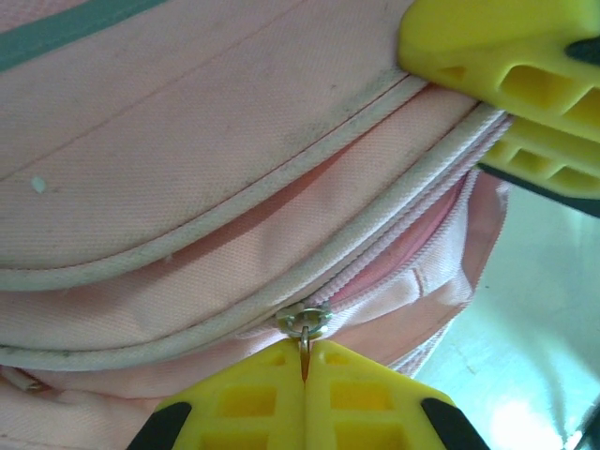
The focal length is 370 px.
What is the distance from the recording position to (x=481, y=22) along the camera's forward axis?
68 millimetres

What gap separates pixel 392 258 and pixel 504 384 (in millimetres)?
248

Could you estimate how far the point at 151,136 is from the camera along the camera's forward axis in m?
0.084

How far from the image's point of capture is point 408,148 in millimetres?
89

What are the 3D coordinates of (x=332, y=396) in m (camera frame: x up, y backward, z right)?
(-0.032, -0.069, 0.006)

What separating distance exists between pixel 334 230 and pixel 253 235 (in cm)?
1.9

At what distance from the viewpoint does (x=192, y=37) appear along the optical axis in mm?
90

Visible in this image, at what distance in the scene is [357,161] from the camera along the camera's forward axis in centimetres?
8.8

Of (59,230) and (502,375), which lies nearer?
(59,230)

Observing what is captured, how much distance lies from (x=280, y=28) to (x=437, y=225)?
0.066m

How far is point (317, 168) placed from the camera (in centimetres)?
8.8

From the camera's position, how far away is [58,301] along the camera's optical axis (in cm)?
8.1

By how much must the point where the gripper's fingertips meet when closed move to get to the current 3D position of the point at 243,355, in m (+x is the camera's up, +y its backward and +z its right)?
(-0.004, -0.015, -0.019)

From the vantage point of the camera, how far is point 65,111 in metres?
0.084

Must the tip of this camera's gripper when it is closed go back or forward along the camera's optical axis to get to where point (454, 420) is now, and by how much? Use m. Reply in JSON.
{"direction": "back", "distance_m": 0.036}

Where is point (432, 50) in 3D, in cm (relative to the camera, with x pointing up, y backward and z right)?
(3.7, -7.7, 2.8)

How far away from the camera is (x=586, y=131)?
0.232 feet

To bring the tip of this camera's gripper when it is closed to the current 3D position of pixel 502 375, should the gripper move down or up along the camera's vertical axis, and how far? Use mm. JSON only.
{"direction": "down", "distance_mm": 79}

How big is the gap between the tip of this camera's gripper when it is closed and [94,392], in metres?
0.073

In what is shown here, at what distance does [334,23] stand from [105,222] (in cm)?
7.3

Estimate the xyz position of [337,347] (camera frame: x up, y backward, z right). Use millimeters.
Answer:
(-29, -87, 9)

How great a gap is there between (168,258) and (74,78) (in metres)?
0.048

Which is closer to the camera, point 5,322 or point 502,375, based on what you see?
point 5,322

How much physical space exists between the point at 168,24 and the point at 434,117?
0.069 metres

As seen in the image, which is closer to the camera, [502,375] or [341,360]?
[341,360]
